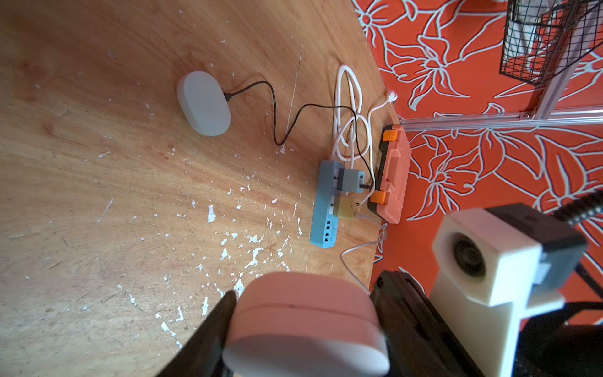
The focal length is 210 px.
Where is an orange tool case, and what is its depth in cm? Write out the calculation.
Position in the image: (392, 176)
Opposite edges: (382, 218), (400, 125)
Size in the image = √((400 − 382)² + (218 − 125)²) = 95 px
True size ≈ 27.3 cm
Distance = focal length × true size ÷ size in the image = 210 × 27.3 ÷ 95 = 60.3 cm
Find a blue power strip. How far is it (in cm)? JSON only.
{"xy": [325, 202], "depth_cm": 40.2}
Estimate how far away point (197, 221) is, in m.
0.239
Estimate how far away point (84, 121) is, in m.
0.163
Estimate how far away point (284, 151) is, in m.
0.338
